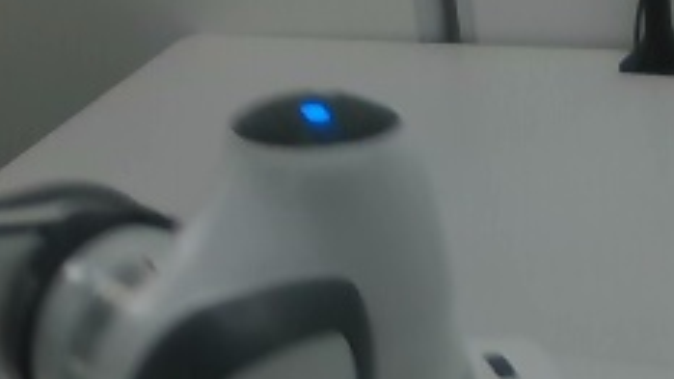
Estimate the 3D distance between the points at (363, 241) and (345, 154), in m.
0.04
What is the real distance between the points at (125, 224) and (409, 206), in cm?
11.8
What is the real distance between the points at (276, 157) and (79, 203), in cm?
11.0
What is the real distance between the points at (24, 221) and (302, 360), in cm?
14.4
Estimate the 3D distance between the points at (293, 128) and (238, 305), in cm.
7.6
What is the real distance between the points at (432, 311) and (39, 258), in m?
0.16
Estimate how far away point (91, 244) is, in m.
0.71
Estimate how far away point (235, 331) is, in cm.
66.6
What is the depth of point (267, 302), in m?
0.68
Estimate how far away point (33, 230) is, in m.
0.73
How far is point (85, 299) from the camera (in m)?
0.69
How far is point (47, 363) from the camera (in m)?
0.70
